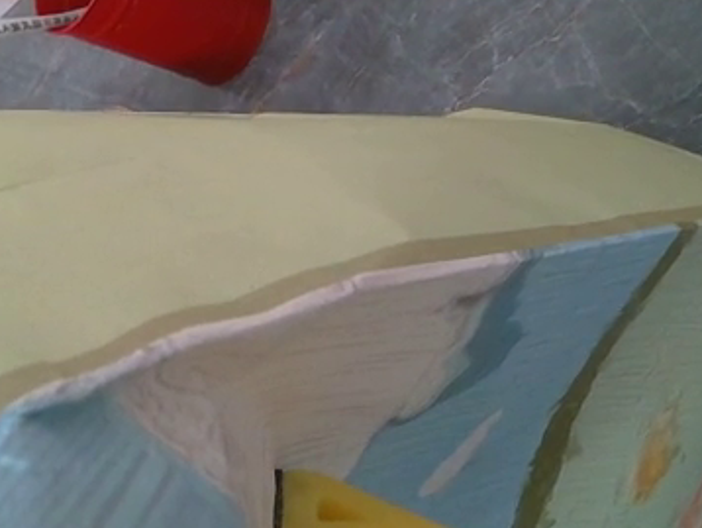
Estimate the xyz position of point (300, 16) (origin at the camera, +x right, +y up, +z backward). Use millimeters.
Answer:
(-31, 150, -458)

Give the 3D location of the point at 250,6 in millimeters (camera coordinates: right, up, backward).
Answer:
(-63, 160, -466)

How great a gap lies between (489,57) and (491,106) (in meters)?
0.025

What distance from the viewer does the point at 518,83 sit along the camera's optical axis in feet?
1.162

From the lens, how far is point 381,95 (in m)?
0.408

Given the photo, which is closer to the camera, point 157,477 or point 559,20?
point 157,477

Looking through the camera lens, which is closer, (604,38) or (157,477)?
(157,477)

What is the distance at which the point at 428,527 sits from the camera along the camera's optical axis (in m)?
0.077

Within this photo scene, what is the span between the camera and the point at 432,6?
39.1 cm

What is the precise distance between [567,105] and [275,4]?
0.219 meters

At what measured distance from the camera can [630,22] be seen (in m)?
0.322

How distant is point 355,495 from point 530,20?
1.025ft

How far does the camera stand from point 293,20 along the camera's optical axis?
1.514 ft

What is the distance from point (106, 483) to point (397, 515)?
0.034m

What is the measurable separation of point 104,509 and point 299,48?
0.429 metres

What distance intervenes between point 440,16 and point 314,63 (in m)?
0.088

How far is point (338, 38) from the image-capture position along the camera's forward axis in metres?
0.435

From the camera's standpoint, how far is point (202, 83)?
507mm

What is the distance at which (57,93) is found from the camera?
0.665 m

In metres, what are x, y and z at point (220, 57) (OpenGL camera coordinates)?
(-0.083, 0.131, -0.475)
